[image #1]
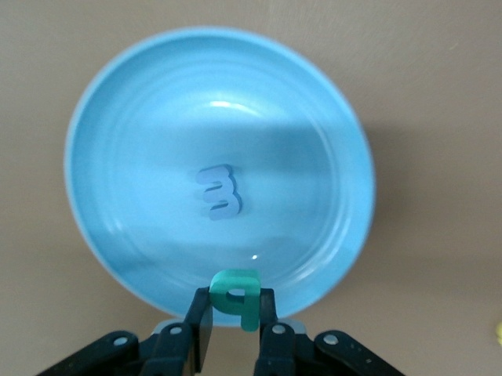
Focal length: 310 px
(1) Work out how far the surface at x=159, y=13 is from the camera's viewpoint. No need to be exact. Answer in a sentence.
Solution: Relative to the camera, the surface at x=159, y=13 sits at a depth of 186 millimeters.
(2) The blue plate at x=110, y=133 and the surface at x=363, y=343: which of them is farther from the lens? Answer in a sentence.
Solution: As for the blue plate at x=110, y=133 and the surface at x=363, y=343, the farther away is the surface at x=363, y=343.
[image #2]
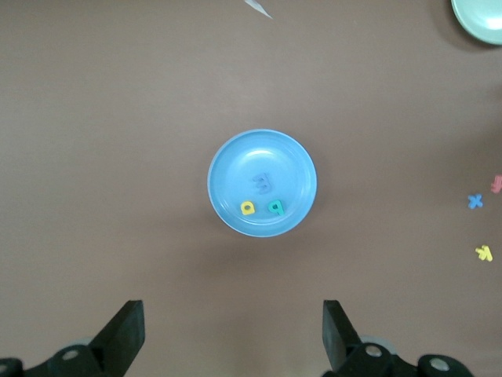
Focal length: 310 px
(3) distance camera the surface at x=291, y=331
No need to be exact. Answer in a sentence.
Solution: The estimated depth of the surface at x=291, y=331 from the camera is 629 millimeters.
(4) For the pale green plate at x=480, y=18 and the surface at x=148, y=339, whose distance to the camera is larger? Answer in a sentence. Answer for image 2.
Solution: For the pale green plate at x=480, y=18 versus the surface at x=148, y=339, the deeper object is the surface at x=148, y=339.
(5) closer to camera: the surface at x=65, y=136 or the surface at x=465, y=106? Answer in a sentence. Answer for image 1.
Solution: Of the surface at x=65, y=136 and the surface at x=465, y=106, the one in front from the camera's view is the surface at x=465, y=106.
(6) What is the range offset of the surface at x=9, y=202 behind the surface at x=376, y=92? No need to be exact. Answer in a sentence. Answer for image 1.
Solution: Depth-wise, the surface at x=9, y=202 exceeds the surface at x=376, y=92 by 55 millimeters.
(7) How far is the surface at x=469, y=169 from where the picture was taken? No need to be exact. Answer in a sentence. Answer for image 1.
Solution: The photo places the surface at x=469, y=169 at a depth of 195 millimeters.
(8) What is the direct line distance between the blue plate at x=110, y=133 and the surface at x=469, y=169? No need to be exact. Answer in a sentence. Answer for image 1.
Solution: The blue plate at x=110, y=133 and the surface at x=469, y=169 sit about 236 millimeters from each other.
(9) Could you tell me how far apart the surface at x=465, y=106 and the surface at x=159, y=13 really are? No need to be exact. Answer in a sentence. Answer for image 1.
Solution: In the real scene, the surface at x=465, y=106 and the surface at x=159, y=13 are separated by 196 millimeters, point to point.
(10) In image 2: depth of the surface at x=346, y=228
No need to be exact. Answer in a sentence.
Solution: The z-distance from the camera to the surface at x=346, y=228 is 596 millimeters.
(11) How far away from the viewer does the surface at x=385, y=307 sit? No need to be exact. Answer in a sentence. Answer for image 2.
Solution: The z-distance from the camera to the surface at x=385, y=307 is 624 millimeters.
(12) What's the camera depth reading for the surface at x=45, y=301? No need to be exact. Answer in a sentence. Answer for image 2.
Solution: The z-distance from the camera to the surface at x=45, y=301 is 609 millimeters.
